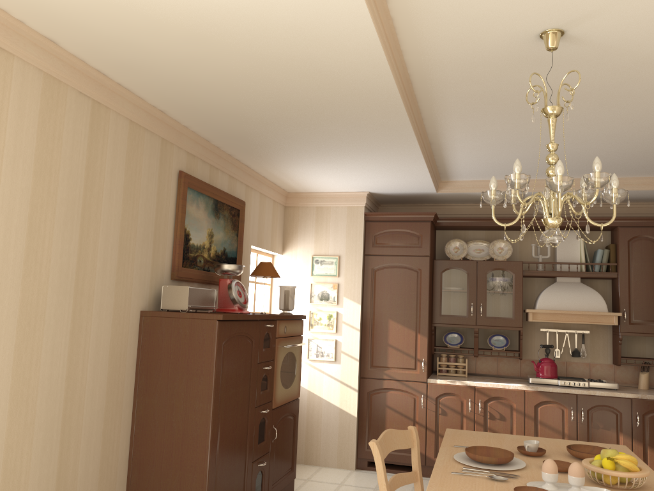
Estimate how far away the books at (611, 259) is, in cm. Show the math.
Endpoints: (610, 244), (611, 272)
Physical span ≈ 25.4 cm
Apparent span = √((611 − 610)² + (272 − 244)²) = 28 px
Focal length ≈ 570 px
Depth = focal length × physical span ÷ apparent span = 570 × 25.4 ÷ 28 = 517.1 cm
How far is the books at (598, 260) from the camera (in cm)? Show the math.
Endpoints: (599, 249), (595, 271)
Physical span ≈ 21.0 cm
Apparent span = √((599 − 595)² + (271 − 249)²) = 22 px
Depth = focal length × physical span ÷ apparent span = 570 × 21.0 ÷ 22 = 544.1 cm
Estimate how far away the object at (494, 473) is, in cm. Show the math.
Endpoints: (462, 469), (518, 477)
Physical span ≈ 22.5 cm
Apparent span = √((518 − 462)² + (477 − 469)²) = 57 px
Depth = focal length × physical span ÷ apparent span = 570 × 22.5 ÷ 57 = 225.0 cm
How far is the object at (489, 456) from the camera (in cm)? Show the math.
Endpoints: (465, 451), (513, 458)
Physical span ≈ 20.9 cm
Apparent span = √((513 − 465)² + (458 − 451)²) = 49 px
Depth = focal length × physical span ÷ apparent span = 570 × 20.9 ÷ 49 = 243.1 cm
